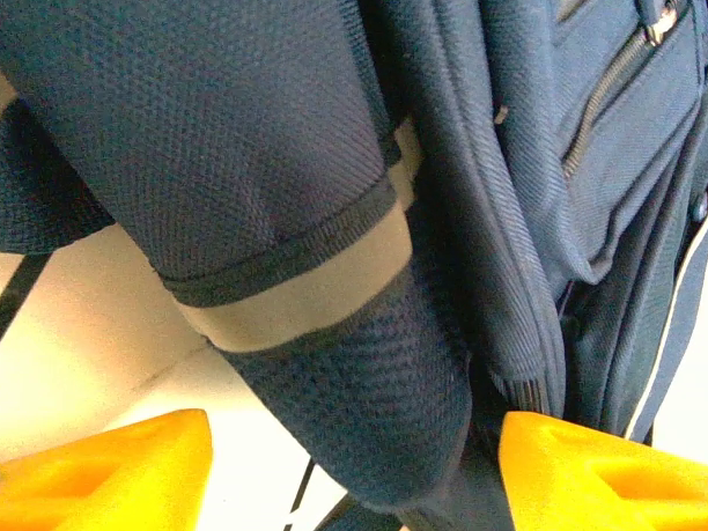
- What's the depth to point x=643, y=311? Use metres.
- Approximately 0.144 m.
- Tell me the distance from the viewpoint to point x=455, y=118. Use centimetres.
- The camera is 7.4 cm from point x=455, y=118.
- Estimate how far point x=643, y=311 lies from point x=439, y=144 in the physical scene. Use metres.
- They're about 0.108 m apart.
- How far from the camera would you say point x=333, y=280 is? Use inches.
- Its depth is about 2.7 in.
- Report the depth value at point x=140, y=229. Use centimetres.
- Looks like 6.1 cm.
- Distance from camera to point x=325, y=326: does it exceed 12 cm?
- no
